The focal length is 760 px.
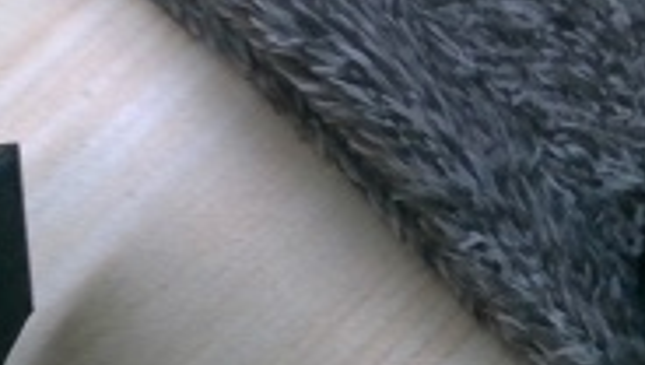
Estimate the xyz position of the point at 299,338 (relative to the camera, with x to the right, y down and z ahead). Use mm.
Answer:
(-3, 22, 108)

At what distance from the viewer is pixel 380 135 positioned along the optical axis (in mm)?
96

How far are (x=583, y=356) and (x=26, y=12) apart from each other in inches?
3.95

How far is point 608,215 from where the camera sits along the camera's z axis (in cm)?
10.2

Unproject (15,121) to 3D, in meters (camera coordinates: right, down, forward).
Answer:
(-0.049, -0.010, 0.118)

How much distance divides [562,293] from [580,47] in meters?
0.038

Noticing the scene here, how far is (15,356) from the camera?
10.5cm

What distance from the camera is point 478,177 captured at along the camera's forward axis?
98 millimetres

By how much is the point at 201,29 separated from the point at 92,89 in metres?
0.020

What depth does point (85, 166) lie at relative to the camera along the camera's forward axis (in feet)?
0.381

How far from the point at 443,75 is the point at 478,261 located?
2.6 cm

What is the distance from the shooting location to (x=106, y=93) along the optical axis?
0.121 metres

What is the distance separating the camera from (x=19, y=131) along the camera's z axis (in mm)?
118

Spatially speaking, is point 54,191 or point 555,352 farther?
point 54,191

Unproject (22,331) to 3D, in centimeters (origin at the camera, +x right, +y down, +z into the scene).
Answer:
(-4.3, 2.1, 10.7)

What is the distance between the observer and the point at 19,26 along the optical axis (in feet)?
0.408

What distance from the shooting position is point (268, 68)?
0.341ft

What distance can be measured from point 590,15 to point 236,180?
0.058 m

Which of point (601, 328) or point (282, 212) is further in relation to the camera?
point (282, 212)

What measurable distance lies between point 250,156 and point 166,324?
2.9 cm
